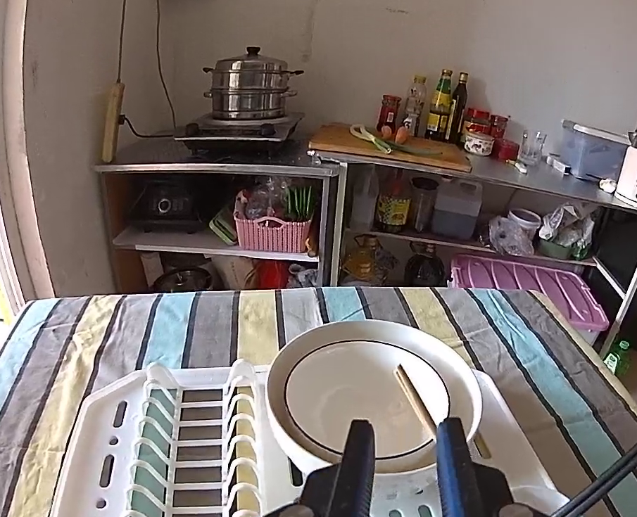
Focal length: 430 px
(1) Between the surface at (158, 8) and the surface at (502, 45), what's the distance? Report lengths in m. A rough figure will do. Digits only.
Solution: 1.2
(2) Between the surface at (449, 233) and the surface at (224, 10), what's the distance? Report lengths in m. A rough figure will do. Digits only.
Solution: 1.2
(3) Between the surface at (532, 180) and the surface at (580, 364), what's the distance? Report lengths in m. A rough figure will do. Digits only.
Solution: 0.9
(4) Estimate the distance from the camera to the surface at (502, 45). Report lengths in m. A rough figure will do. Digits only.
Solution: 1.3
